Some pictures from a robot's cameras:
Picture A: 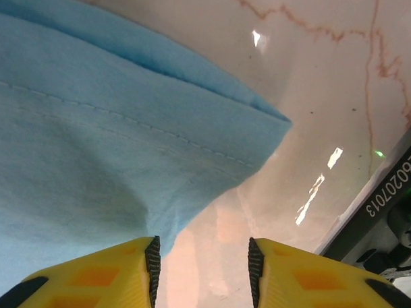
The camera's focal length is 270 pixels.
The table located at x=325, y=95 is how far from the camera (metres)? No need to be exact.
0.08 metres.
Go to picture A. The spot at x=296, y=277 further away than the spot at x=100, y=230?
No.
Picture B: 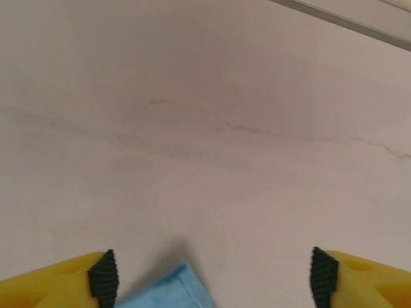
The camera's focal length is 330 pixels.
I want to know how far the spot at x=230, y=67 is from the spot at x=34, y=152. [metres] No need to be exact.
0.10 metres.
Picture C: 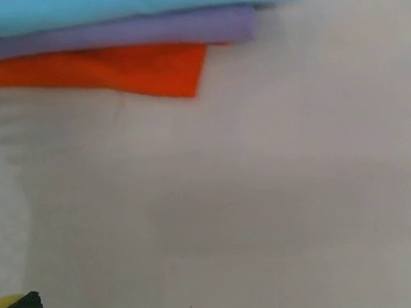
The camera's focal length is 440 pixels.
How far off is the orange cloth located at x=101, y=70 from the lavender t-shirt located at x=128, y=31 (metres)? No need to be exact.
0.03 metres.
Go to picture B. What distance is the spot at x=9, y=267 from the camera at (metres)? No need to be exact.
0.13 metres.
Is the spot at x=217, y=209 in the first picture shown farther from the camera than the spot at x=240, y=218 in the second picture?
No.
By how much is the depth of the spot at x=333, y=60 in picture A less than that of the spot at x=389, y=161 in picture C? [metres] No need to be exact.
0.15 metres.
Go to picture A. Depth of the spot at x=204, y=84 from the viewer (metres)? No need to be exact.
0.07 metres.
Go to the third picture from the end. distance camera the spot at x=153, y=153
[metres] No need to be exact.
0.08 metres.
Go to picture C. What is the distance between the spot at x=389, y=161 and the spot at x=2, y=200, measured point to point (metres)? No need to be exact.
0.19 metres.
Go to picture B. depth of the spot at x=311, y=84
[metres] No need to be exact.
0.17 metres.
